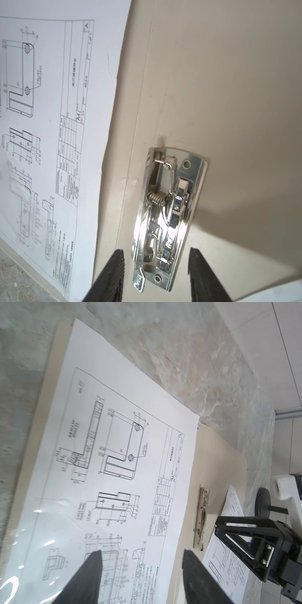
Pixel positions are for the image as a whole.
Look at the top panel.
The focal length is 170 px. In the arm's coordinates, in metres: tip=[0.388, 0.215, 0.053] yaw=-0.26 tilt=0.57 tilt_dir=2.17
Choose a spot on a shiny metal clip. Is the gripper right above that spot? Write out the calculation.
Shiny metal clip: at (168, 217)
Going straight down, the gripper lands at: (172, 232)
Error right in the picture ≈ -0.003 m
Error up in the picture ≈ 0.010 m
Picture right, in the arm's axes = (cos(yaw), sin(yaw)) = (cos(-0.26), sin(-0.26)) = (0.966, -0.257)
Picture up, in the arm's axes = (-sin(yaw), cos(yaw)) = (0.257, 0.966)
Move = error right × picture right + error up × picture up = -0.003 × (0.966, -0.257) + 0.010 × (0.257, 0.966) = (0.000, 0.010) m
Goal = tip + move = (0.388, 0.215) + (0.000, 0.010) = (0.388, 0.225) m
Length of the move = √(0.000² + 0.010²) = 0.010 m
Lined up (within 0.02 m)? 0.010 < 0.02, so yes
